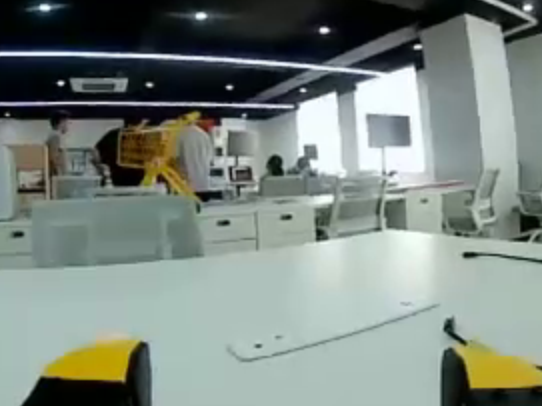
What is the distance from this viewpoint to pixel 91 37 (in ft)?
14.302

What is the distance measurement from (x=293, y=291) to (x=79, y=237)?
0.568 metres

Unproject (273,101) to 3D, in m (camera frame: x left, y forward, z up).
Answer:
(-0.026, 5.828, 1.429)

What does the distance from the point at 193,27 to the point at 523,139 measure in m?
4.276

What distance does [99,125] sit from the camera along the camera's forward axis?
5.481 meters

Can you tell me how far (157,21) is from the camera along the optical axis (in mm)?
4186

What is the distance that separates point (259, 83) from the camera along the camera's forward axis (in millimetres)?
5667

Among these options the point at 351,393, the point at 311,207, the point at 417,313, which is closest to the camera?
the point at 351,393

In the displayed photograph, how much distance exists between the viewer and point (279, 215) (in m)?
2.563

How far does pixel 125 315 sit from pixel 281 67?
5.239m

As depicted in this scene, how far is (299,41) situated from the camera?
507.9 centimetres

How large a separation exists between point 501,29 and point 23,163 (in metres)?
5.099

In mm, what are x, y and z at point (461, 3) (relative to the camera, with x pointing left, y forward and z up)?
(-2031, 3800, 2077)

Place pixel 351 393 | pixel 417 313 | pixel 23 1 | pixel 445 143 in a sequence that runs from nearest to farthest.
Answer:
pixel 351 393
pixel 417 313
pixel 23 1
pixel 445 143

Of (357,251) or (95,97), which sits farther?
(95,97)

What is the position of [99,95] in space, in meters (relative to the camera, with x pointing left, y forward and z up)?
(2.417, 5.416, 1.442)

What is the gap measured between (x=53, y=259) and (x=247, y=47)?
4770 mm

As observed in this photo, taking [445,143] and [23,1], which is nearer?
[23,1]

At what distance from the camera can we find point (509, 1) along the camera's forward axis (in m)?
3.657

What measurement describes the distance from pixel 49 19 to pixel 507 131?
16.601 ft

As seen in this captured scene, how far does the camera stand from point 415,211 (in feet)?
9.832

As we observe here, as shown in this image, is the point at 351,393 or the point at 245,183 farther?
the point at 245,183

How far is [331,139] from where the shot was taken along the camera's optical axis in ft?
19.741
